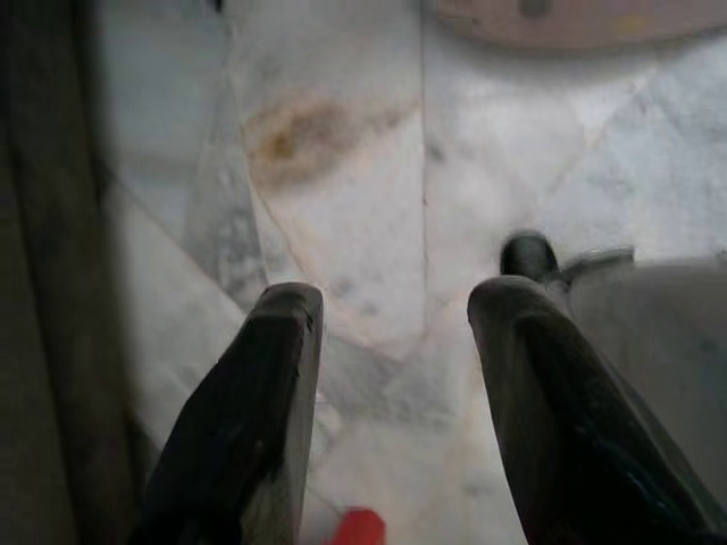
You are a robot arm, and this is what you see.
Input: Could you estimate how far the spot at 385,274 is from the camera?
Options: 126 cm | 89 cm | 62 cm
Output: 62 cm
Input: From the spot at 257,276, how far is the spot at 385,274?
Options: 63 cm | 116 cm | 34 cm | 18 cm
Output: 18 cm
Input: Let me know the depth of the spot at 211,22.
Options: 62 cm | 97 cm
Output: 62 cm
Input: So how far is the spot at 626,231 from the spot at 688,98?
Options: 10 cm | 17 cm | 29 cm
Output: 17 cm
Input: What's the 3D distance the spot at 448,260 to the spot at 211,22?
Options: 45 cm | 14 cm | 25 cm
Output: 45 cm
